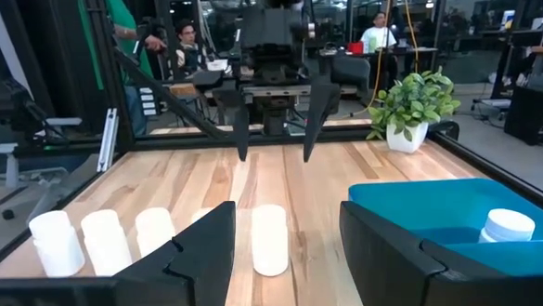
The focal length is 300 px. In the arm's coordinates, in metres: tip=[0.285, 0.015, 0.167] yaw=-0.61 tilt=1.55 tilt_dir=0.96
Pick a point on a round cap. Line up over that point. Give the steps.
Round cap: at (510, 227)
Going straight down, the gripper lands: below the image
Gap right in the image ≈ 0.209 m
Gap up in the image ≈ 0.145 m
Image right, in the arm's axes = (cos(yaw), sin(yaw)) = (cos(-0.61), sin(-0.61)) = (0.820, -0.573)
Image up, in the arm's axes = (-sin(yaw), cos(yaw)) = (0.573, 0.820)
Move = gap right * image right + gap up * image up = 0.209 * (0.820, -0.573) + 0.145 * (0.573, 0.820) = (0.254, -0.001) m
Goal = tip + move = (0.285, 0.015) + (0.254, -0.001) = (0.539, 0.014) m
Distance to move = sqrt(0.254^2 + (-0.001)^2) = 0.254 m
Lined up before the move (within 0.02 m)? 0.254 >= 0.02, so no
